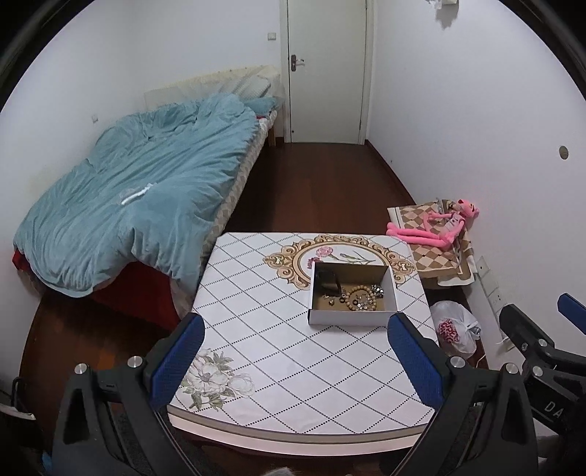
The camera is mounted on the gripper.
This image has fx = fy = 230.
camera range to the diamond-patterned white bench at pixel (278, 330) ... 45.3 centimetres.
larger camera distance the spot at (377, 314) or the spot at (260, 91) ... The spot at (260, 91).
spatial distance the open white cardboard box at pixel (352, 318) to the spot at (418, 351) ... 36.3 centimetres.
closer to camera (the spot at (219, 97) vs the spot at (229, 370)) ... The spot at (229, 370).
